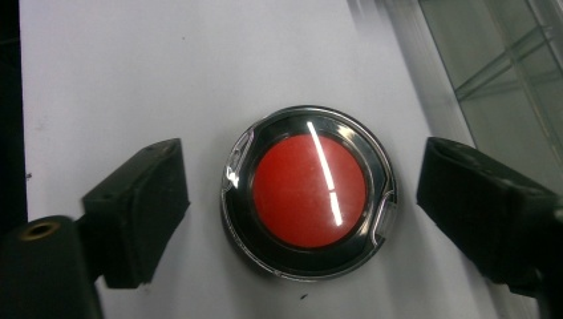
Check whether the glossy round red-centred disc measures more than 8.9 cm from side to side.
No

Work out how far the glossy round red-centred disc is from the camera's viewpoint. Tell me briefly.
The camera is separated from the glossy round red-centred disc by 10.1 cm.

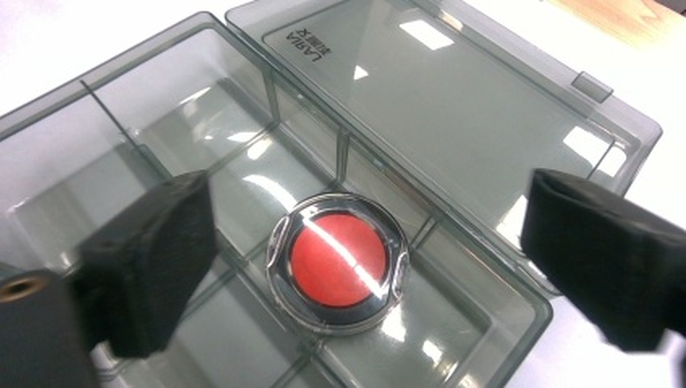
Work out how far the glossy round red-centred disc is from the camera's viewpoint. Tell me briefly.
The camera is separated from the glossy round red-centred disc by 15.1 cm.

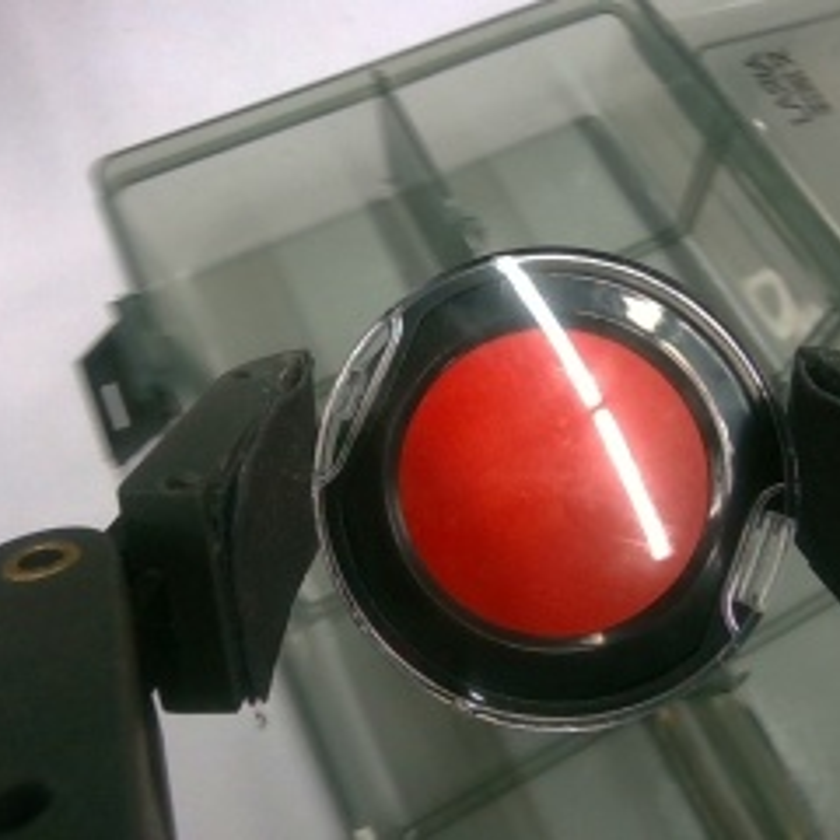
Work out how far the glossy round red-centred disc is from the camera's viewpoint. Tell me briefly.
The camera is separated from the glossy round red-centred disc by 8.9 cm.

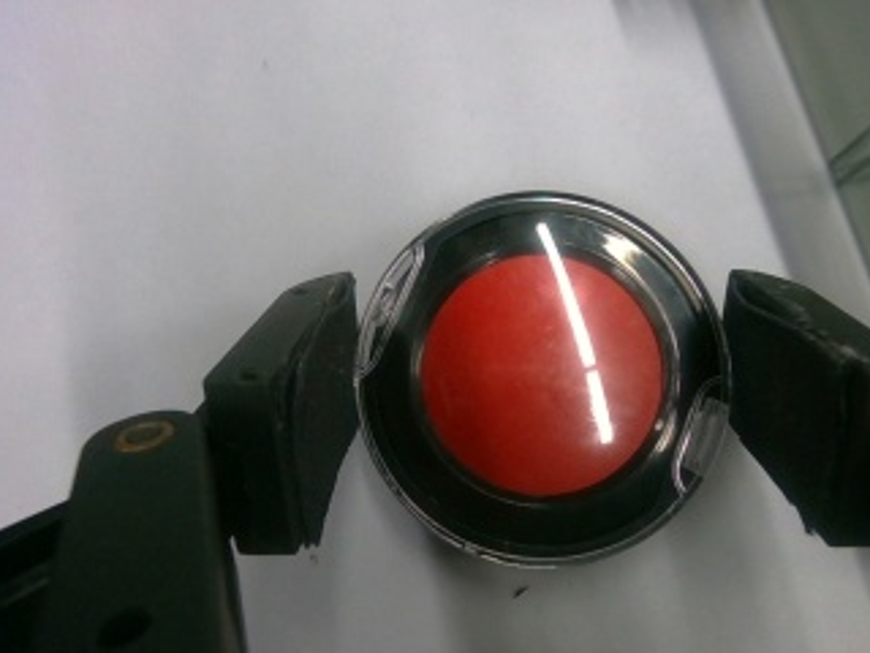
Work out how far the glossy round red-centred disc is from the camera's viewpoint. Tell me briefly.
The camera is separated from the glossy round red-centred disc by 8.9 cm.

